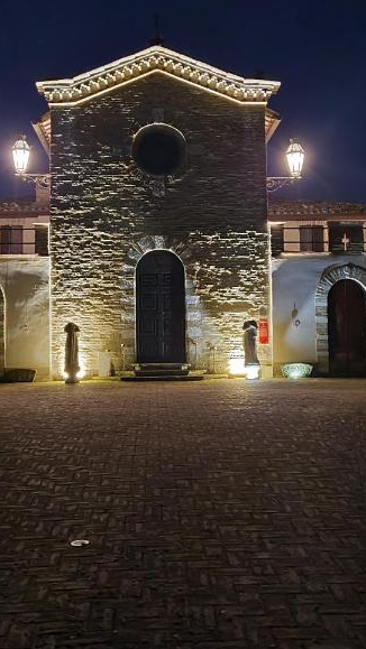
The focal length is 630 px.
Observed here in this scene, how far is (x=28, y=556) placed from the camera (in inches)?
194

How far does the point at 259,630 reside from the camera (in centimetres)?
389

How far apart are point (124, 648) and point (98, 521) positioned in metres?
1.99

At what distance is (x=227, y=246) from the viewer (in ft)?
60.4

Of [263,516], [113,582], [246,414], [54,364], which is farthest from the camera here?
[54,364]

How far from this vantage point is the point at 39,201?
2348cm

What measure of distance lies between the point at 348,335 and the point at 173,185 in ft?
22.5

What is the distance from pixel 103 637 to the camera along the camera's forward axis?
3.80 metres

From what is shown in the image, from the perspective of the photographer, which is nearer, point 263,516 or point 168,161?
point 263,516

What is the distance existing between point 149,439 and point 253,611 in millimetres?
4639

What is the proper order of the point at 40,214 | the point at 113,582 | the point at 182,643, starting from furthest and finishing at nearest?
the point at 40,214 > the point at 113,582 > the point at 182,643

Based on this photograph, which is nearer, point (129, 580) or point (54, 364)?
point (129, 580)

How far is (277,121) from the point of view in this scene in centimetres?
1990

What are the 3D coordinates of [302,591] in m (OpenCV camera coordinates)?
(0.79, 1.77, 4.40)

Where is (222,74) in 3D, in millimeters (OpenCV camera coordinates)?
(1160, -7269, 18056)

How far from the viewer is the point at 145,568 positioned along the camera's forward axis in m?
4.73

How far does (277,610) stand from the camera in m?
4.14

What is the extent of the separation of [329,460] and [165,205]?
39.4ft

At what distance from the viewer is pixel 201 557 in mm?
4930

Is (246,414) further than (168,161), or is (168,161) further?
(168,161)

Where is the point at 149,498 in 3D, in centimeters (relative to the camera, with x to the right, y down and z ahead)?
(-32, 167, 624)

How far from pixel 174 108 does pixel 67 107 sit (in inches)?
124

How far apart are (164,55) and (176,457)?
552 inches
